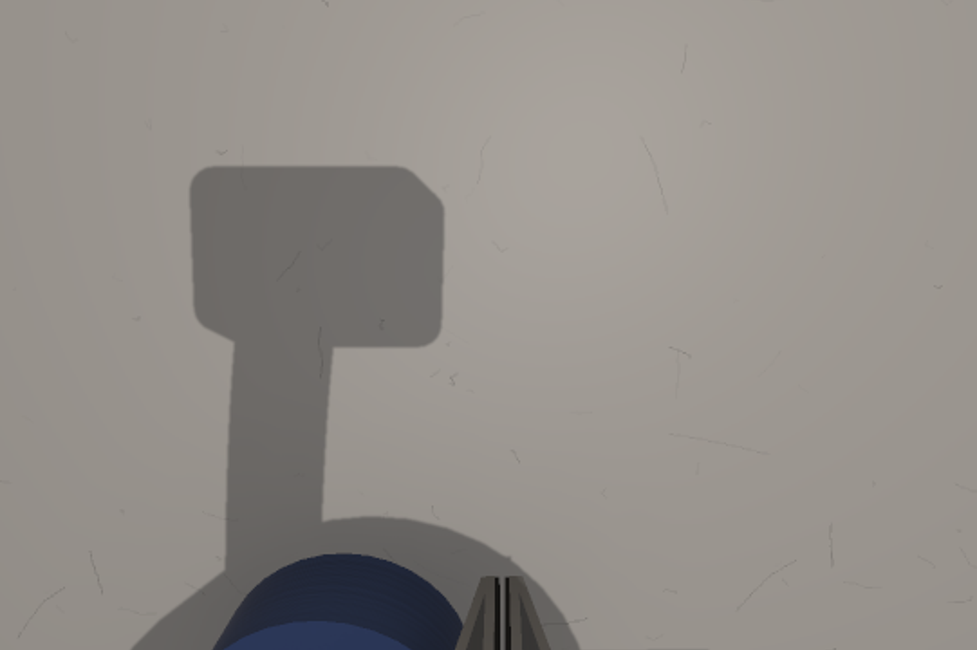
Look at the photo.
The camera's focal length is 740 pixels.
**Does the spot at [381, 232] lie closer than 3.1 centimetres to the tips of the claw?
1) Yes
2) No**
2) No

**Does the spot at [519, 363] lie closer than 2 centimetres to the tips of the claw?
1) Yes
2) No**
2) No

